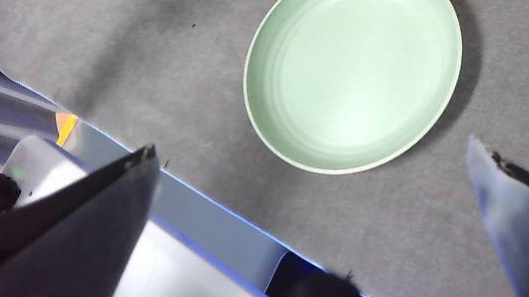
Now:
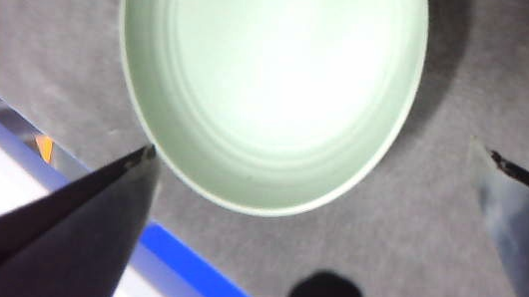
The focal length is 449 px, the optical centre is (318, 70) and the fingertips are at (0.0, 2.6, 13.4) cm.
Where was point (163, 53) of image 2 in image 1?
[270, 85]
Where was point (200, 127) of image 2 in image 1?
[287, 130]
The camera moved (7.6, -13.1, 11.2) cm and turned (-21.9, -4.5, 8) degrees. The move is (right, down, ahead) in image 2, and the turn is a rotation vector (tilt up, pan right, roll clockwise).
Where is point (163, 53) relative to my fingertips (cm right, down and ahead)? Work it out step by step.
Same point in image 1: (270, 85)
Lens distortion: small
With the camera's turn undone = (270, 85) rotated by (21.9, 4.5, -8) degrees = (294, -88)
Parallax in y = -88 − 53 = -141 px
Pixels from centre = -88 − 70 = -158 px
Depth = (focal length × move down − pixels from centre × move ahead) / parallax = (449 × (-13.1) − (-158) × 11.2) / (-141) = (-5881.9 − (-1769.6)) / (-141) = -4112.3 / (-141) = 29.2 cm
Right of the camera = (x − centre x) × depth / focal length = (163 − 318) × 29.2 / 449 = -10.1 cm
Down from the camera = (y − centre y) × depth / focal length = (53 − 70) × 29.2 / 449 = -1.1 cm
From the fingertips = (right, down, depth) − fingertips = (-10.1, -1.1, 29.2) − (0.0, 2.6, 13.4) = (-10.1, -3.7, 15.8) cm
Between the fingers? no
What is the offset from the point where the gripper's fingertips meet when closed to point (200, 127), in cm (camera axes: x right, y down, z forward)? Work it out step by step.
Same point in image 1: (287, 130)
Lens distortion: small
With the camera's turn undone = (287, 130) rotated by (21.9, 4.5, -8) degrees = (319, -42)
Parallax in y = -42 − 127 = -169 px
Pixels from centre = -42 − 70 = -112 px
Depth = (focal length × move down − pixels from centre × move ahead) / parallax = (449 × (-13.1) − (-112) × 11.2) / (-169) = (-5881.9 − (-1254.4)) / (-169) = -4627.5 / (-169) = 27.4 cm
Right of the camera = (x − centre x) × depth / focal length = (200 − 318) × 27.4 / 449 = -7.2 cm
Down from the camera = (y − centre y) × depth / focal length = (127 − 70) × 27.4 / 449 = 3.5 cm
From the fingertips = (right, down, depth) − fingertips = (-7.2, 3.5, 27.4) − (0.0, 2.6, 13.4) = (-7.2, 0.9, 14.0) cm
Between the fingers? no
